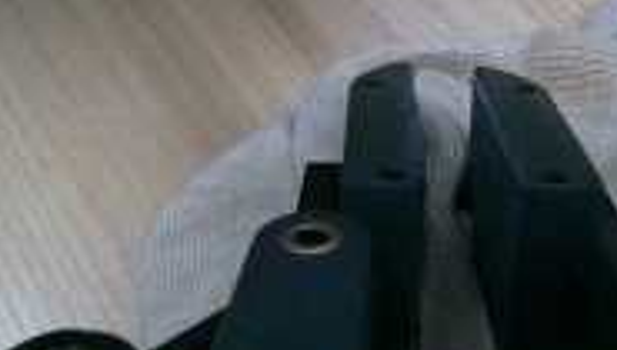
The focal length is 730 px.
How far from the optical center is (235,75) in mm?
178

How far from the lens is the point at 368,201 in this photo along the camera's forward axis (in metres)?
0.07

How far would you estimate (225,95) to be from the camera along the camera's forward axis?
17.5 centimetres

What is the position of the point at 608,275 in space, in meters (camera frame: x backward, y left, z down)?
(-0.064, -0.027, 0.009)

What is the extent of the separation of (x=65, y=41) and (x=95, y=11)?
0.01 metres

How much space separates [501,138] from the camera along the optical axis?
3.14 inches

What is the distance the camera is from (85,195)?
0.537 ft

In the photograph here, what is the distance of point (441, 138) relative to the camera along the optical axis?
0.322ft

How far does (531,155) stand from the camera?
0.248 ft

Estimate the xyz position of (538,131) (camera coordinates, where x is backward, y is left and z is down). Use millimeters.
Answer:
(-80, -26, -5)

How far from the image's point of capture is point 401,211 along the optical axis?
2.91 inches

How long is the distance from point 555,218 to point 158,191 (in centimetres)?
10.8

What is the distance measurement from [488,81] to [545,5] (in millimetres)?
107

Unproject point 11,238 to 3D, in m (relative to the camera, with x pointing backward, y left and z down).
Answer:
(-0.160, 0.061, 0.013)

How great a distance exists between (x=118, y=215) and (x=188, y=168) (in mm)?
18

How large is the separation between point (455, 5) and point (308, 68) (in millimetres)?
44

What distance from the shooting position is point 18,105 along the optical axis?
0.580 feet
